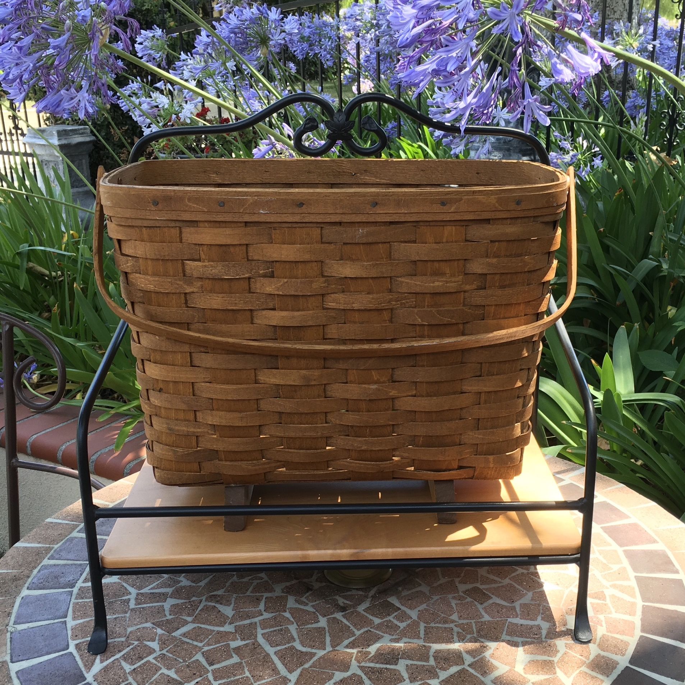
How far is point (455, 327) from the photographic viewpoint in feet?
2.62

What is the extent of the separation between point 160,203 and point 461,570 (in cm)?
66

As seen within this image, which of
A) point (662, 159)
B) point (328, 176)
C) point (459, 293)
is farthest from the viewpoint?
point (662, 159)

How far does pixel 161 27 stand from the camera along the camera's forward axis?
21.9ft

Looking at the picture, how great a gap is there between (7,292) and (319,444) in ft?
5.92

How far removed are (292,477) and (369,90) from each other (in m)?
3.90

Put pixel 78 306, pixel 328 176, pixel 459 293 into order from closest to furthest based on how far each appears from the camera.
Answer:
pixel 459 293 → pixel 328 176 → pixel 78 306

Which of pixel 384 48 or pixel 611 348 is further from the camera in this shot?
pixel 384 48

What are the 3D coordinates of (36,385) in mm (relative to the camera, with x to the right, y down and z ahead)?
(-982, 138, 2260)

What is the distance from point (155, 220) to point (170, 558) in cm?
41

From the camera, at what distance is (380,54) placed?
251 centimetres

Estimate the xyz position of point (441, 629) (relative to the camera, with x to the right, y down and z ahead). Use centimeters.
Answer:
(13, 37, 90)

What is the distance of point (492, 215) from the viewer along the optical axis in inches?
29.8

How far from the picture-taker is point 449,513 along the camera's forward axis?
939 mm

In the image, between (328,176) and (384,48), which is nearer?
(328,176)

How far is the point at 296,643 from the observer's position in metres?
0.88

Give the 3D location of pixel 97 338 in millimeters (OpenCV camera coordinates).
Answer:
(-700, -13, 2012)

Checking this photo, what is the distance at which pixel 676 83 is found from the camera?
1.04m

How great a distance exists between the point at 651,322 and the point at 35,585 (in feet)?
5.28

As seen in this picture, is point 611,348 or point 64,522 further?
point 611,348

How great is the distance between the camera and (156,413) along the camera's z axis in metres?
0.86

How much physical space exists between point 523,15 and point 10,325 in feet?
3.45

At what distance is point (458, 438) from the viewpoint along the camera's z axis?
857 millimetres
